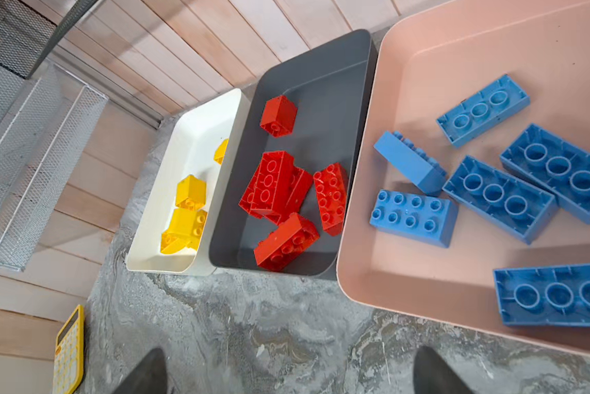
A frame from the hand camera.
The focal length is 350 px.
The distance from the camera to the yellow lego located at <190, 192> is 51.4 cm.
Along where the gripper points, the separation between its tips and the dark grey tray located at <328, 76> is 40.6 cm.
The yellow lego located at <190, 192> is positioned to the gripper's left.
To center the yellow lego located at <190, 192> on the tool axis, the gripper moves 14.0 cm left and 17.4 cm down.
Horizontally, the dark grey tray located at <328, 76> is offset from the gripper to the right.
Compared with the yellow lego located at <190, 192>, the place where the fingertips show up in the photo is lower.
